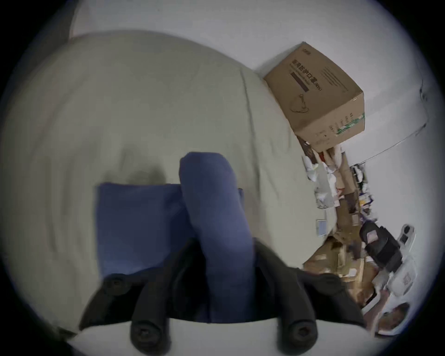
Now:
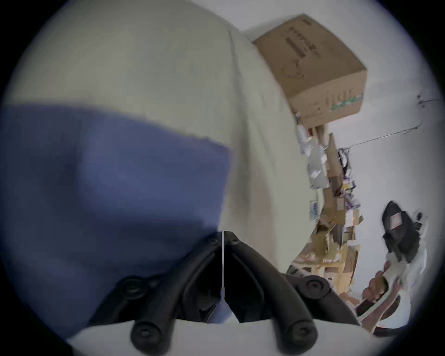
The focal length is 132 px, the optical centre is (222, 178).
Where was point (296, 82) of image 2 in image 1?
[302, 116]
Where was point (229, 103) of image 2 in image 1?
[247, 166]
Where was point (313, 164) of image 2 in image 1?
[321, 187]
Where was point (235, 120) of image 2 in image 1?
[251, 176]
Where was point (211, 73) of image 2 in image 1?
[236, 147]
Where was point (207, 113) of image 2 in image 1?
[236, 177]
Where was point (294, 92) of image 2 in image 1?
[301, 125]
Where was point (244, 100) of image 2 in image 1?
[256, 159]
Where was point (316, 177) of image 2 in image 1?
[323, 199]
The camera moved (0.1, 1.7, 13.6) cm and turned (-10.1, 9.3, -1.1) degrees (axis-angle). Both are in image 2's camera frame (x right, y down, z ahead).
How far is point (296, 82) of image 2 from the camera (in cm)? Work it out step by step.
In image 1: (302, 116)
Lens distortion: too large to triangulate
Depth ≈ 46.7 cm
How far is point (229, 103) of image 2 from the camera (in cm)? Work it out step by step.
In image 1: (247, 166)
Lens distortion: too large to triangulate
Depth ≈ 14.7 cm
